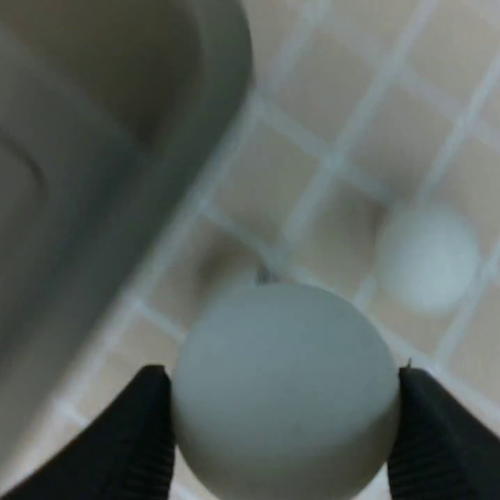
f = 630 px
Could you tell me whether the white table tennis ball at (426, 248) would fit into a gap 0.019 m wide? Write 1 for yes and 0 for no. 0
Camera distance of the white table tennis ball at (426, 248)? Round it. Roughly 0.25 m.
